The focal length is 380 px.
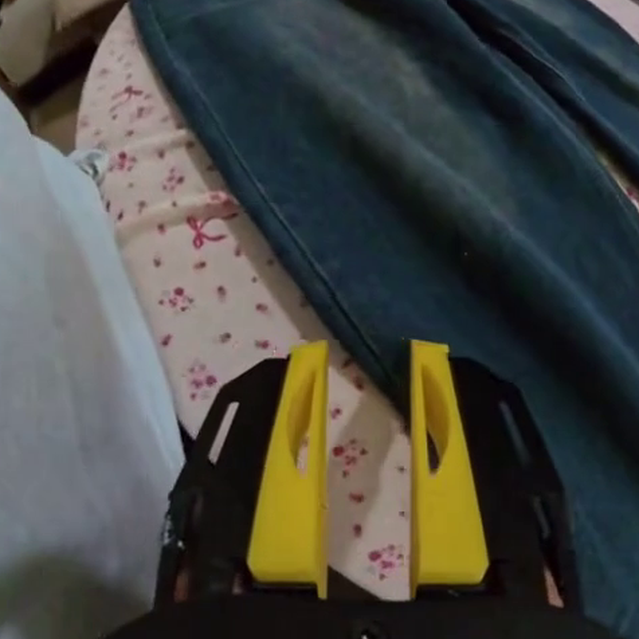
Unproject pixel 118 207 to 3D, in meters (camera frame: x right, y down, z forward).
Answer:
(-0.135, -0.076, 0.230)

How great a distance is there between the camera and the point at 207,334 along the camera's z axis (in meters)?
0.203

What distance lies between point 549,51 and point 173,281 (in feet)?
1.173

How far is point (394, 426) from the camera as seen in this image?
185 mm

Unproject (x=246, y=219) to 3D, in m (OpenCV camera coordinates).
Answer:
(-0.044, -0.060, 0.221)

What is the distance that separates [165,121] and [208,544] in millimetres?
277

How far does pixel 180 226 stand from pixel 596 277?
25.2 centimetres

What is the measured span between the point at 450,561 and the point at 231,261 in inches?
7.50

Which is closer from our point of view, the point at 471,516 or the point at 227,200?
the point at 471,516

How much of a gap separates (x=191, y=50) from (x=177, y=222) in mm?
151

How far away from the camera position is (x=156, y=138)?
243 millimetres

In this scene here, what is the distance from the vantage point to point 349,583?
16.2 centimetres

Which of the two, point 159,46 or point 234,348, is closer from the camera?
point 234,348

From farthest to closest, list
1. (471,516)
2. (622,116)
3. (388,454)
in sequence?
(622,116) → (388,454) → (471,516)

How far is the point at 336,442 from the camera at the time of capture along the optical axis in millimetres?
184

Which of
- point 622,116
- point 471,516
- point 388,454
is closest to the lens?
point 471,516

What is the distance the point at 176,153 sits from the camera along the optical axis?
237mm

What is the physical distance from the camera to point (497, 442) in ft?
0.253

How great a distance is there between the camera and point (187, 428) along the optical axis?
0.625 feet

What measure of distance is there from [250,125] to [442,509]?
228 mm

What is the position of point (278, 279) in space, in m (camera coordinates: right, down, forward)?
(-0.023, -0.022, 0.209)

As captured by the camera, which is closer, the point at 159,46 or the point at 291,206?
the point at 291,206

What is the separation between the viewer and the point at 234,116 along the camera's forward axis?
0.221 meters
